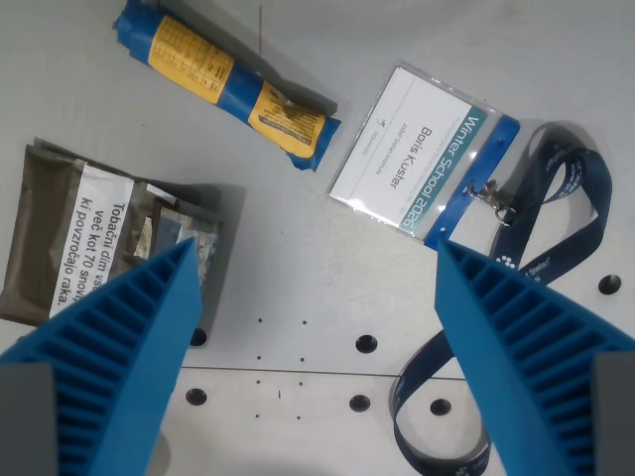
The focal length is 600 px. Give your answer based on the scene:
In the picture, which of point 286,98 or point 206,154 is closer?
point 286,98

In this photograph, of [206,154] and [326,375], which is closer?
[206,154]

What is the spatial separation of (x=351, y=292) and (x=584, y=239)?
0.178 metres

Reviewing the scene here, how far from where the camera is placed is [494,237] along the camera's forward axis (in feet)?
1.498

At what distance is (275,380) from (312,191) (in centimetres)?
17.2

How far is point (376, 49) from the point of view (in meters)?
0.399

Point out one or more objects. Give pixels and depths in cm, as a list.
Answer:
- grey table (298, 238): 45.6 cm

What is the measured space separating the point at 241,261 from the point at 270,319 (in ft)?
0.185

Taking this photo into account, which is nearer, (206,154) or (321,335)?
(206,154)

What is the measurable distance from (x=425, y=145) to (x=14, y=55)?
28.3cm

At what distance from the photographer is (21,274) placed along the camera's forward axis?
460 mm

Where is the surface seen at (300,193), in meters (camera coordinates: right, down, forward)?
(-0.015, -0.037, 0.441)

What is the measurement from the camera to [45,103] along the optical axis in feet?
1.356

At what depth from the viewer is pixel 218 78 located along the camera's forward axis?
374mm

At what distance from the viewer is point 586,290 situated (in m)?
0.477

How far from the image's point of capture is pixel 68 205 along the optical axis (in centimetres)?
43.9

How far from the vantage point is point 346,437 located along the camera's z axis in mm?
536

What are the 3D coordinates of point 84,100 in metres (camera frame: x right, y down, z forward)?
(-0.161, -0.098, 0.413)
